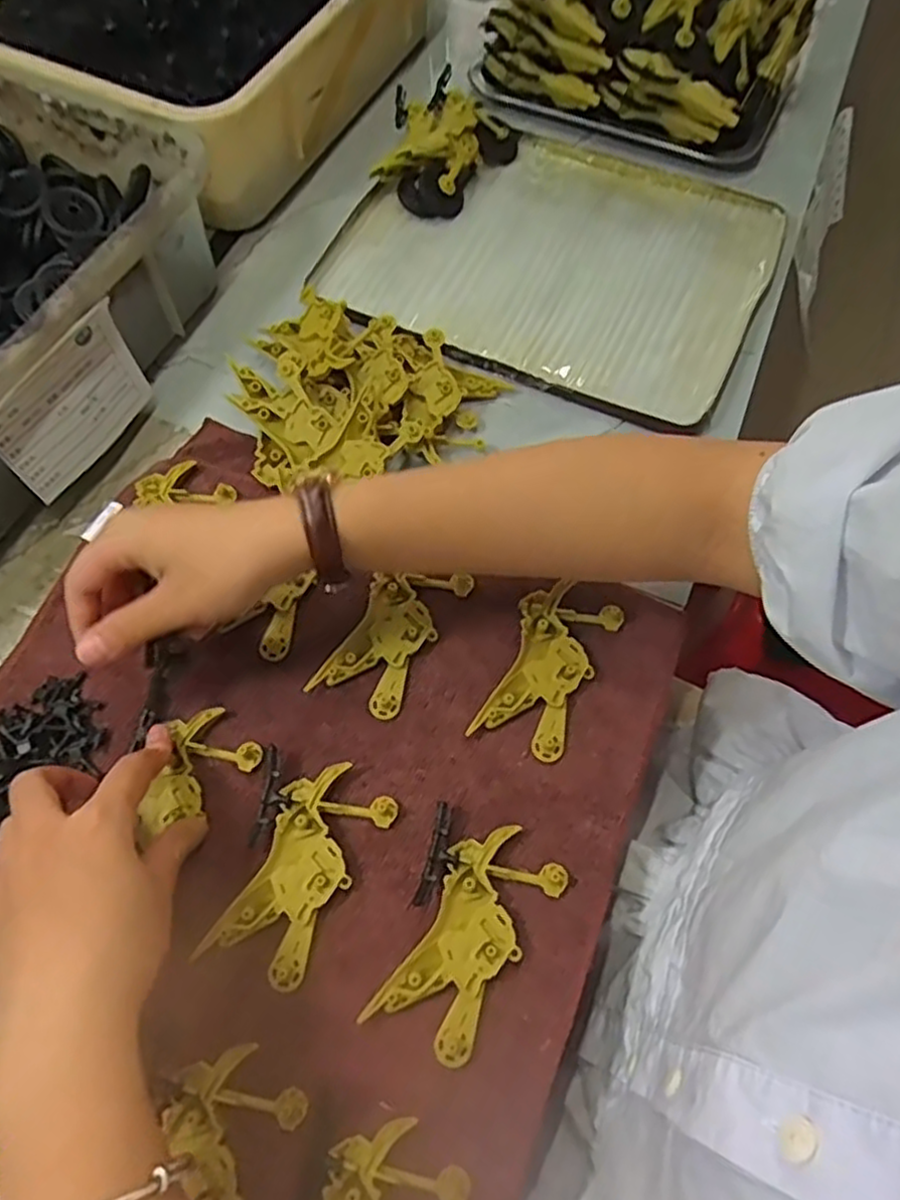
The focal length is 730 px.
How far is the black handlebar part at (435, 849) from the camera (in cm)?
35.3
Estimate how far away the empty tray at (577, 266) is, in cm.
54.3
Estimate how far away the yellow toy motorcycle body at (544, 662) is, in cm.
39.5
